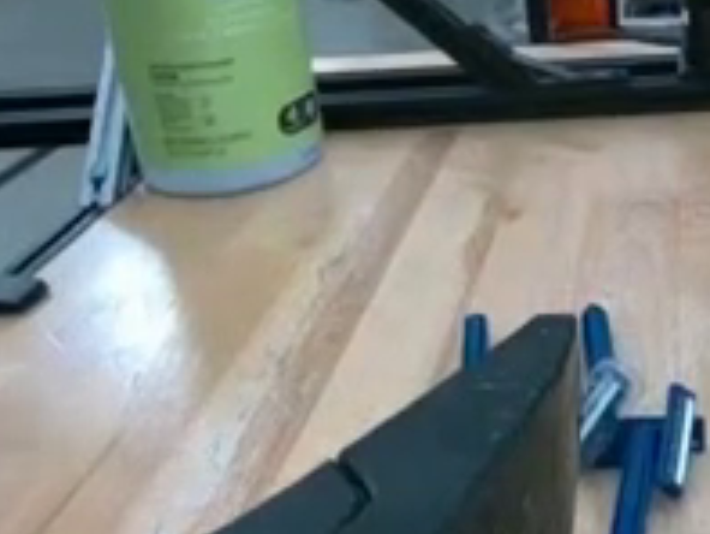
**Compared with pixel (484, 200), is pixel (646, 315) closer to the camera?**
Yep

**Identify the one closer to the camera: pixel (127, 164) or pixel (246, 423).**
That's pixel (246, 423).

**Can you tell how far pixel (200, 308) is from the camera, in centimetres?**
57.9 centimetres.

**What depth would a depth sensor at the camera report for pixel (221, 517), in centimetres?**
Close to 42.4 centimetres.

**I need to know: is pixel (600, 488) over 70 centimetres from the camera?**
Nope

